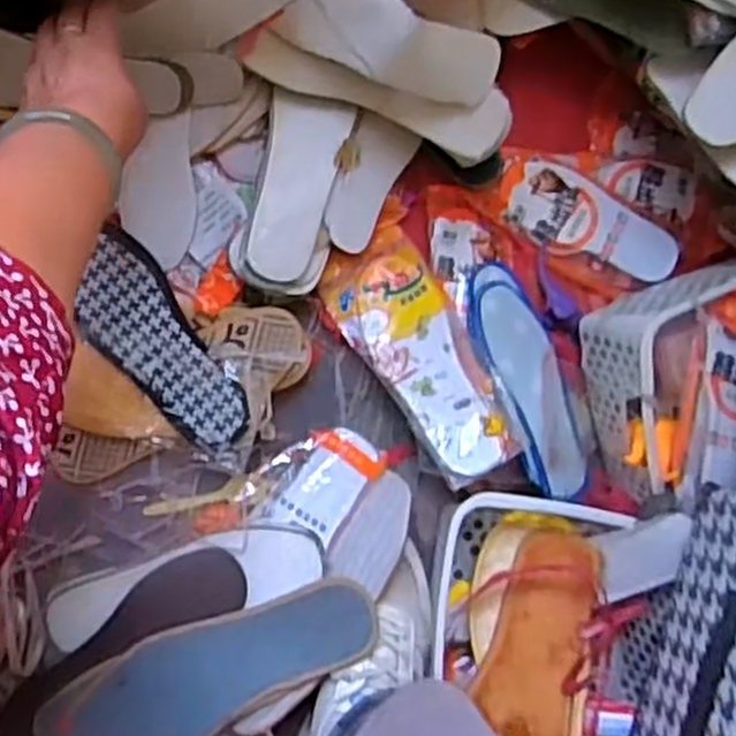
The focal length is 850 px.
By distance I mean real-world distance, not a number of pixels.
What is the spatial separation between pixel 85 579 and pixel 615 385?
45.7 cm

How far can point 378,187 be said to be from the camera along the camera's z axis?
2.327 ft

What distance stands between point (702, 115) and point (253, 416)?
16.09 inches

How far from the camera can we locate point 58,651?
0.661 meters

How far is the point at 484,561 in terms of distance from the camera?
73.2 cm

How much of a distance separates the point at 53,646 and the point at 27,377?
17.36 inches

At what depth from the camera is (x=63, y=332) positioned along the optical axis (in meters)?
0.329

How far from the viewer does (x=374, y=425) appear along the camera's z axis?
75.5 cm

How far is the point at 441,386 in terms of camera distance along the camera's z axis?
722mm

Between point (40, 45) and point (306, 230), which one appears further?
point (306, 230)

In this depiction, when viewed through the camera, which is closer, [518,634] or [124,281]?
[124,281]

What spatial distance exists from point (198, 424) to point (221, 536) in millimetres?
95

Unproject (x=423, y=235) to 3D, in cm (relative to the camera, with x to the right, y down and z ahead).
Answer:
(4.2, -11.6, 74.9)

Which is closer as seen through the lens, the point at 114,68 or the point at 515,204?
the point at 114,68

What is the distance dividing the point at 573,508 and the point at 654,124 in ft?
1.218

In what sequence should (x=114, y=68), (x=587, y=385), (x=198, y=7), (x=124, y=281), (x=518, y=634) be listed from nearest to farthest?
(x=114, y=68) → (x=198, y=7) → (x=124, y=281) → (x=518, y=634) → (x=587, y=385)

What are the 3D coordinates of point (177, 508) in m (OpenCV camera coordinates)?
(-0.157, 0.113, 0.682)

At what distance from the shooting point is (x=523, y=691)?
710mm

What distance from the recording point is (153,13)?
56.8 cm

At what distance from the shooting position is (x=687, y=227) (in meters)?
0.835

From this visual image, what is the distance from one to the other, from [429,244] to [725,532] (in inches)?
11.86

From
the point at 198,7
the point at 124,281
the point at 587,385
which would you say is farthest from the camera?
the point at 587,385

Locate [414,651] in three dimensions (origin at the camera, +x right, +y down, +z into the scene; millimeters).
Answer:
(28, 218, 700)
